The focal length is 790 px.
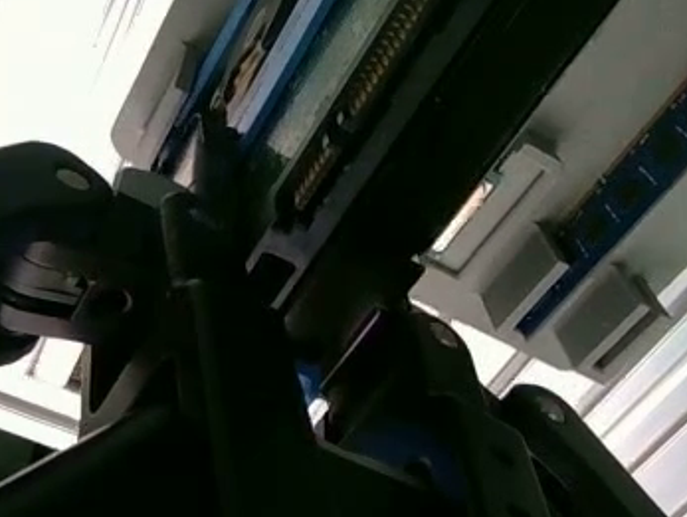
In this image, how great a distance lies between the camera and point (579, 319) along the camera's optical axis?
310mm

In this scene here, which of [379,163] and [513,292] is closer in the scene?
[379,163]

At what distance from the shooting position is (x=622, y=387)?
0.351 m

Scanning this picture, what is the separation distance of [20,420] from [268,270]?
0.264 metres

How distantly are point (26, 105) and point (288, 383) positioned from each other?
0.700 ft

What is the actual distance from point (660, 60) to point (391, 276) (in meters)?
0.185

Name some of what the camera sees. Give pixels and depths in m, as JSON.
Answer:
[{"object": "disk", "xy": [389, 36], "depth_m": 0.105}]

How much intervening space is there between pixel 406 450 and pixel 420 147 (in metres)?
0.042

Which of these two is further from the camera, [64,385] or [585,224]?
[64,385]

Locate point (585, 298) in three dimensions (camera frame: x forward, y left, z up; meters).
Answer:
(0.311, -0.089, -0.015)

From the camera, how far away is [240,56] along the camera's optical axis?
189 millimetres

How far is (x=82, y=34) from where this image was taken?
25.0 cm

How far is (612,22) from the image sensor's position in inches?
10.08

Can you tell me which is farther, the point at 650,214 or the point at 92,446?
the point at 650,214

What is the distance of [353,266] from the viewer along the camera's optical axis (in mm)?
116

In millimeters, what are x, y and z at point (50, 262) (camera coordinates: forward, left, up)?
(97, 38, -1)

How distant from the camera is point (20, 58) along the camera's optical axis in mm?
252

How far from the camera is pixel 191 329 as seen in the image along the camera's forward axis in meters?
0.088
